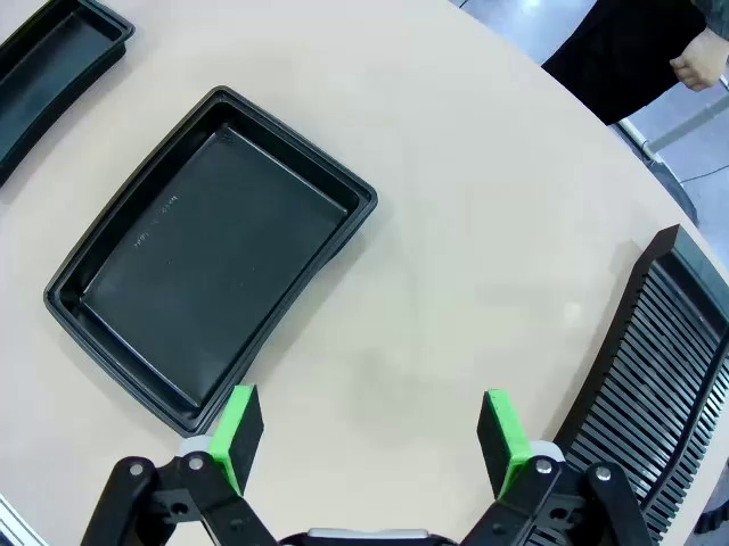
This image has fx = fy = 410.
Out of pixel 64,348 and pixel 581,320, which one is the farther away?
pixel 581,320
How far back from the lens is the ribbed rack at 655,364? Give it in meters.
0.275 metres
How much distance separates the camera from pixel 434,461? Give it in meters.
0.259 metres
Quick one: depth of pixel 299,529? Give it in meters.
0.237 metres
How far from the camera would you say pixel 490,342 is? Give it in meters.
0.278 metres
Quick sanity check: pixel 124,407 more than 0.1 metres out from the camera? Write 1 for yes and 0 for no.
1
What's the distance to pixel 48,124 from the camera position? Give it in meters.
0.242 metres
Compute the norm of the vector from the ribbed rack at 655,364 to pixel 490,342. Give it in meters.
0.156 metres
